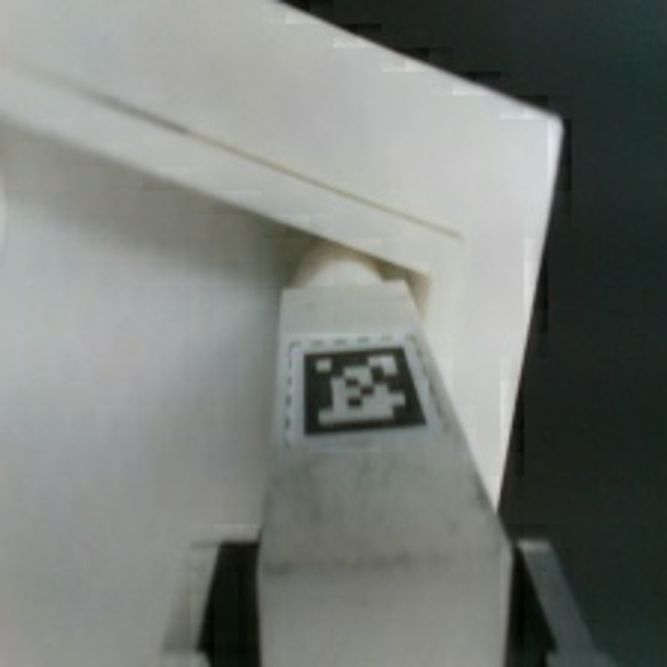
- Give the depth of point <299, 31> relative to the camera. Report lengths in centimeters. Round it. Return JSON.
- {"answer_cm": 11}
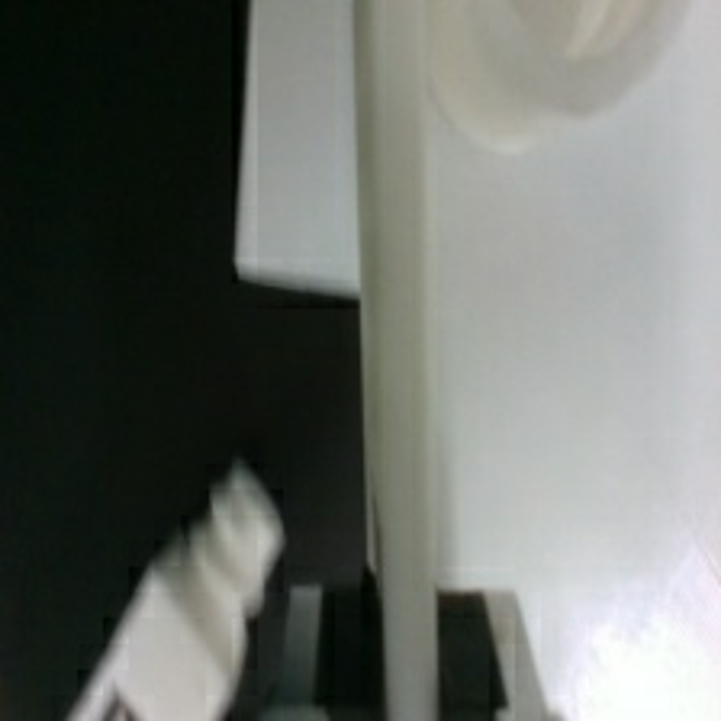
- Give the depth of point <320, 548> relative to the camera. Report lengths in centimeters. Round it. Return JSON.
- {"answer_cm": 18}
